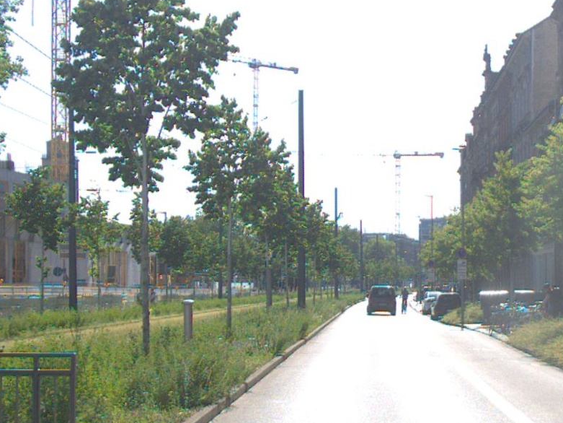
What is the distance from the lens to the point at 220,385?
1542 centimetres

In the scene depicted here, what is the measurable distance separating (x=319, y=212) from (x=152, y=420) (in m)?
44.5

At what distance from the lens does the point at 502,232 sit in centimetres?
5374

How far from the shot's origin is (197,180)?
2686 cm

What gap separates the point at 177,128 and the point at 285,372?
6893 mm

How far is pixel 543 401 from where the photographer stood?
1687 centimetres

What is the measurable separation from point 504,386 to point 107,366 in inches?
303

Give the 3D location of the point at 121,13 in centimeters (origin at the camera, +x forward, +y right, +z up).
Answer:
(1604, -211, 251)

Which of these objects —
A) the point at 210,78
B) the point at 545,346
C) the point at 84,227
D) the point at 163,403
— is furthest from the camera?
the point at 84,227

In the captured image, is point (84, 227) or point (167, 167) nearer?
point (167, 167)

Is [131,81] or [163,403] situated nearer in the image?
[163,403]

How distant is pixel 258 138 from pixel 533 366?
7.89m

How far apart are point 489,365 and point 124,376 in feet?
40.0

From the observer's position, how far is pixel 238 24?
17.4 meters

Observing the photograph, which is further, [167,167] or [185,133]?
[167,167]

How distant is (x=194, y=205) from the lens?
87.1 ft

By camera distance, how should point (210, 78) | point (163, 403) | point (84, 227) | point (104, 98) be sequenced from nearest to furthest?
point (163, 403)
point (104, 98)
point (210, 78)
point (84, 227)

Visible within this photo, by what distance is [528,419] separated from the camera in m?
14.3

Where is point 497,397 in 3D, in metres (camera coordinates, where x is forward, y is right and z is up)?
(17.59, 3.30, -2.71)

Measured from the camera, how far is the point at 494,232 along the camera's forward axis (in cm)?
5622

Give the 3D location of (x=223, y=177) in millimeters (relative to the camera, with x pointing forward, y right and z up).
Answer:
(26138, -1270, 695)

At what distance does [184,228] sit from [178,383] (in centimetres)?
6334

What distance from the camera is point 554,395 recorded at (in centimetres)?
1813
